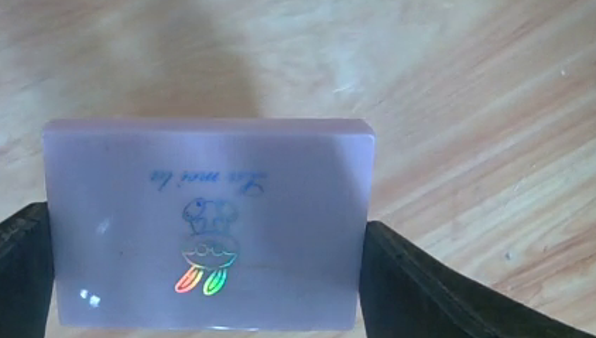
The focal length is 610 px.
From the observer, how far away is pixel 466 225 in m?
0.23

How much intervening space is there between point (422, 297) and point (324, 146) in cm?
4.1

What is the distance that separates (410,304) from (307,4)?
0.11 m

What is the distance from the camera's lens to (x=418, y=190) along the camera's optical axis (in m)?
0.22

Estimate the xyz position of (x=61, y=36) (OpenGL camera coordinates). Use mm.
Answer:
(-70, 39, -172)

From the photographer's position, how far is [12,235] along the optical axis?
4.53 inches

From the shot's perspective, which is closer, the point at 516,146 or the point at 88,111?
the point at 88,111

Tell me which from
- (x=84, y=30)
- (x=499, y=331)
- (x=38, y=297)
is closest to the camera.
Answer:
(x=499, y=331)

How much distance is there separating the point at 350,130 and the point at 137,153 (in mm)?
47

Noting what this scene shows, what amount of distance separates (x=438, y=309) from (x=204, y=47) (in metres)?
0.12

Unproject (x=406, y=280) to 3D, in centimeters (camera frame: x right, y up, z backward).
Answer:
(1.9, -2.0, -11.4)

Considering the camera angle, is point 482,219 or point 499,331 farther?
point 482,219

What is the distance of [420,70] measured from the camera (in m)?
0.20

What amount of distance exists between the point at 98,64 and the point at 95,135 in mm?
56

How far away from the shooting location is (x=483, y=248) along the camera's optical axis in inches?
9.07

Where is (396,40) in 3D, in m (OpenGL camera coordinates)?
(0.030, 0.041, -0.197)

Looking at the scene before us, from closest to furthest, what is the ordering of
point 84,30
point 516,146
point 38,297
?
point 38,297 → point 84,30 → point 516,146

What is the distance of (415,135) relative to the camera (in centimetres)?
21.0

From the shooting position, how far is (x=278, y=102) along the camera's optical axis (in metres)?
0.20

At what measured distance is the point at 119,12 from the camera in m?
0.17

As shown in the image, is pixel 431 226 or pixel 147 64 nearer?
pixel 147 64

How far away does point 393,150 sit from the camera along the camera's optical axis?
209mm

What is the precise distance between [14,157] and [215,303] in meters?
0.09
